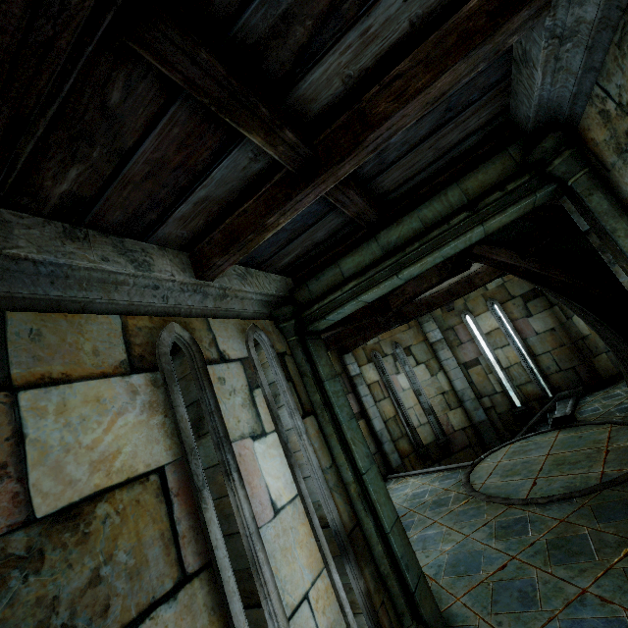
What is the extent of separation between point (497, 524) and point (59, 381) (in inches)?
238

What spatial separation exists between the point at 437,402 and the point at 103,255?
10.9 m

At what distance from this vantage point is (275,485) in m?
2.62

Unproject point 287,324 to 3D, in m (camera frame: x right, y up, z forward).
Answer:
(-0.32, -0.12, 3.76)

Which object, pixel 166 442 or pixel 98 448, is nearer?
pixel 98 448

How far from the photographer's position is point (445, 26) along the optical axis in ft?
5.89

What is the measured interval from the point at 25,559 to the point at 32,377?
833 mm

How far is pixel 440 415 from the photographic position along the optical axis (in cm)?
1072

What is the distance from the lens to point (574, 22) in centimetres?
172

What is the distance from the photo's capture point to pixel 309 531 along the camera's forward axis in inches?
105

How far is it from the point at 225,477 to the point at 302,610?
1110 mm

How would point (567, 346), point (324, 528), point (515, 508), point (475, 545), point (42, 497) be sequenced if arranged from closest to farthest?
1. point (42, 497)
2. point (324, 528)
3. point (475, 545)
4. point (515, 508)
5. point (567, 346)

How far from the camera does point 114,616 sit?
1489 millimetres

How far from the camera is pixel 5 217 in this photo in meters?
1.78

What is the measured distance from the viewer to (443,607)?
12.3 ft

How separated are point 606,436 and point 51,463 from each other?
28.1 feet

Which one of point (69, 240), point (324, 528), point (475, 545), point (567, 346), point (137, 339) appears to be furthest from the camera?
point (567, 346)

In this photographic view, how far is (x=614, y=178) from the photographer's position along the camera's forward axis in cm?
233

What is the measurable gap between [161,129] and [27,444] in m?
1.77

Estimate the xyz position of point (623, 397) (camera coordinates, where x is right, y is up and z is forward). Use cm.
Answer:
(757, -205, 768)

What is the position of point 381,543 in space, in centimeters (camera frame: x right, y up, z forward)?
(69, -235, 322)

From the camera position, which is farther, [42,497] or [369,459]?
[369,459]

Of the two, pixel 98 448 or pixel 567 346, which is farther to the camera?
pixel 567 346
